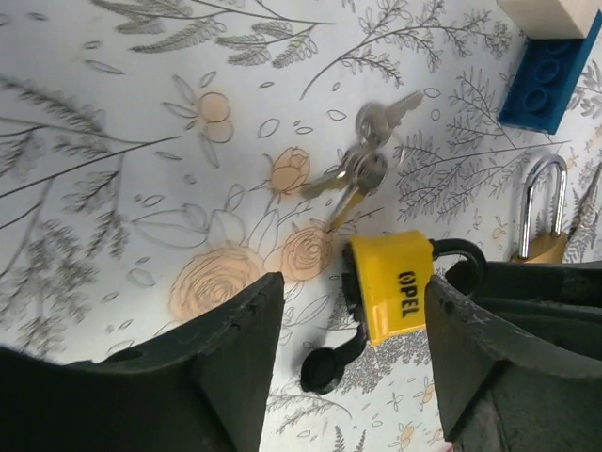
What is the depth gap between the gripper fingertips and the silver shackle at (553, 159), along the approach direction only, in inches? 5.3 in forward.
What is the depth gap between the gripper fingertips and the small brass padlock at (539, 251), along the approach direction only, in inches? 3.8 in forward.
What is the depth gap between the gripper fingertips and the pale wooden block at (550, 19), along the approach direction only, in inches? 5.0 in forward.
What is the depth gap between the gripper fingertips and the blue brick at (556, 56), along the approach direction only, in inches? 5.0 in forward.
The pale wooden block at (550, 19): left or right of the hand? Hmm, right.
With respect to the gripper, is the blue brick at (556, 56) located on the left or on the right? Right, as far as I can tell.
